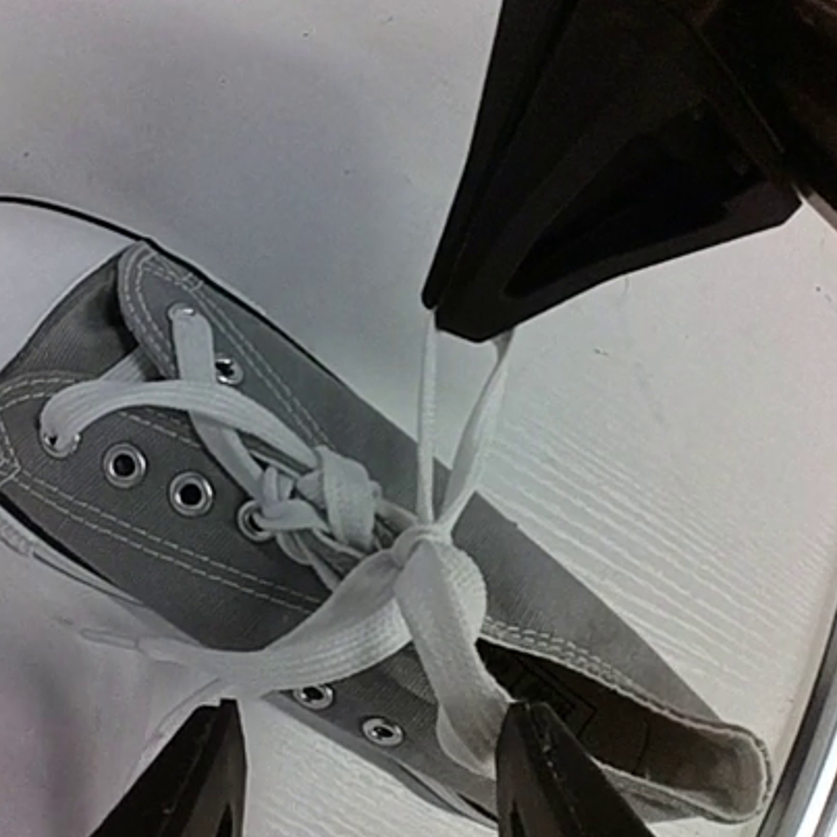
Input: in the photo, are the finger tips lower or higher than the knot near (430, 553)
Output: The finger tips are lower in the photo.
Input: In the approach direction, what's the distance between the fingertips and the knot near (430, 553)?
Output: Measured along the approach axis, the fingertips are short of the knot near (430, 553) by 3.0 centimetres.
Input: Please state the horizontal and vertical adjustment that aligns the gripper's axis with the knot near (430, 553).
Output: Aligning the claw with the knot near (430, 553) in the gripper frame takes 0.8 centimetres to the right and 0.9 centimetres up.
